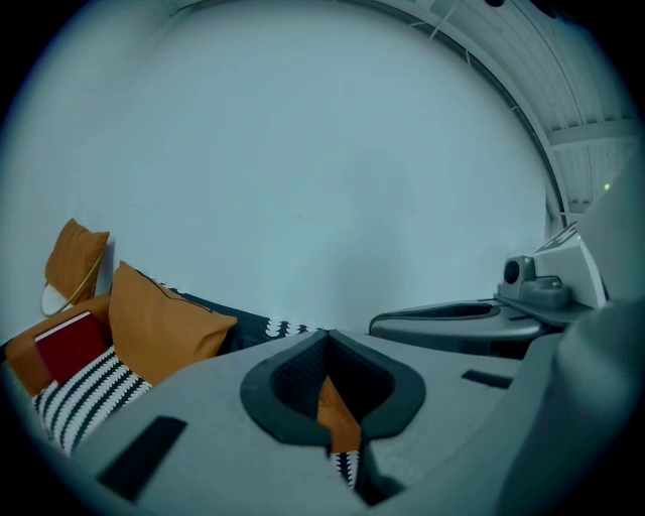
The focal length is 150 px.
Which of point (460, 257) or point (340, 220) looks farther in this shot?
point (460, 257)

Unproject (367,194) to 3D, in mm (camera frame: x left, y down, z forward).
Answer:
(-146, -209, 473)

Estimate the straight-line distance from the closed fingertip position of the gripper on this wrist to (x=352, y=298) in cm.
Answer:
44.1

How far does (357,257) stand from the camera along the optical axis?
0.51 m

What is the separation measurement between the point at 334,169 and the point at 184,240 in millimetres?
569

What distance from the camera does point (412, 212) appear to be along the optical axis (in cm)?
49.6

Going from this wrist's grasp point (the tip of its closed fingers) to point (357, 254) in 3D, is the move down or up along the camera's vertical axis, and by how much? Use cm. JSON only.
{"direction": "up", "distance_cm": 6.2}

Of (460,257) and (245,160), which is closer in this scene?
(245,160)

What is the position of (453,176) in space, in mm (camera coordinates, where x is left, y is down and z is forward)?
(-552, -342, 487)

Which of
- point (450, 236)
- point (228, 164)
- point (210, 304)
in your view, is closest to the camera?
point (228, 164)

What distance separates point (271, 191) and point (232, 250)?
22.9 cm

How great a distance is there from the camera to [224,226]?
44.1 centimetres

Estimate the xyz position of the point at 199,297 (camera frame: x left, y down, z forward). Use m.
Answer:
(0.463, 0.153, 0.466)

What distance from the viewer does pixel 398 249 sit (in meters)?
0.51

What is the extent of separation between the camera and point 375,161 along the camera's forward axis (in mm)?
457

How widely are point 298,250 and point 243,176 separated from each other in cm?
30.3

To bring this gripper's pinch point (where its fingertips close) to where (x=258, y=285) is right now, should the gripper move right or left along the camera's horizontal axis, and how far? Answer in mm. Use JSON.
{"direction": "left", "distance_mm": 226}

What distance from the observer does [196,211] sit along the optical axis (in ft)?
1.37

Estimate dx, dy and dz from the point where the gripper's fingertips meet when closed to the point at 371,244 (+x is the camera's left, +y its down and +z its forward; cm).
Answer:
(-15.5, -9.6, 39.2)

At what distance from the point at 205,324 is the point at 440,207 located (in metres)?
0.87

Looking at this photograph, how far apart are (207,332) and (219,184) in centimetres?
44.1

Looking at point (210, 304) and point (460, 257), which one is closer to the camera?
point (210, 304)

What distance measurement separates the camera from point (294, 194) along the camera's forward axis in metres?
0.46

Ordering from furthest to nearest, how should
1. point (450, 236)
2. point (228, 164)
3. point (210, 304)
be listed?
1. point (450, 236)
2. point (210, 304)
3. point (228, 164)

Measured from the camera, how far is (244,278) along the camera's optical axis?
47.6 centimetres

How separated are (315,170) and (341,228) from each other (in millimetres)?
204

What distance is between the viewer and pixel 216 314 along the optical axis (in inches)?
13.69
